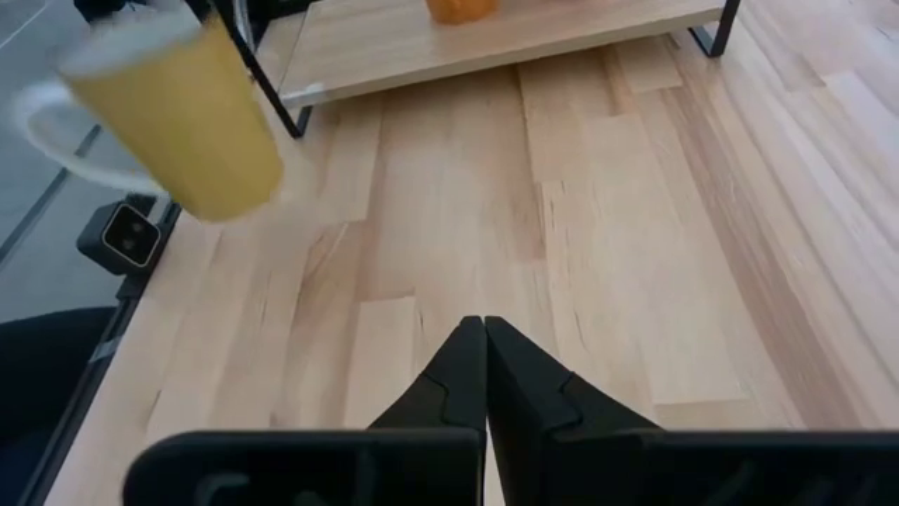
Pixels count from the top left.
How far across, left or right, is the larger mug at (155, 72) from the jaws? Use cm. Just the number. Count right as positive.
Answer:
-16.4
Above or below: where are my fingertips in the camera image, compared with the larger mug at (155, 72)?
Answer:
below
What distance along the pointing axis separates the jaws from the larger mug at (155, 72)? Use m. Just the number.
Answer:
0.162
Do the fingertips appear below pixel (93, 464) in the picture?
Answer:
no
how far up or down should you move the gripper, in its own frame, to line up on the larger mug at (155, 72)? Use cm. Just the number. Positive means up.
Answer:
6.3
